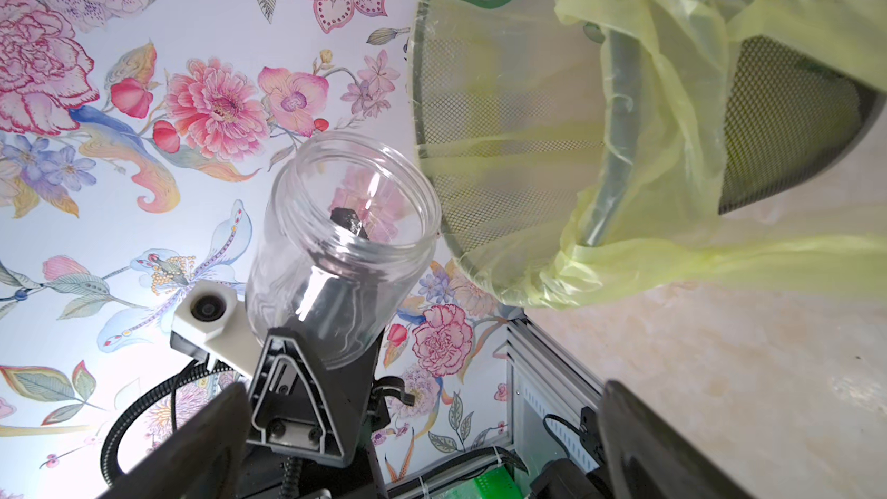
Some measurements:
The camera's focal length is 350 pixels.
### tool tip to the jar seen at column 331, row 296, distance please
8.8 cm

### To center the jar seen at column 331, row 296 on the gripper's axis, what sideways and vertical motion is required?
left 4.6 cm, down 2.4 cm

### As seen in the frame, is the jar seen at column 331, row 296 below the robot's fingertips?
no

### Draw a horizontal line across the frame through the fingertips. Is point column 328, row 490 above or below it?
below

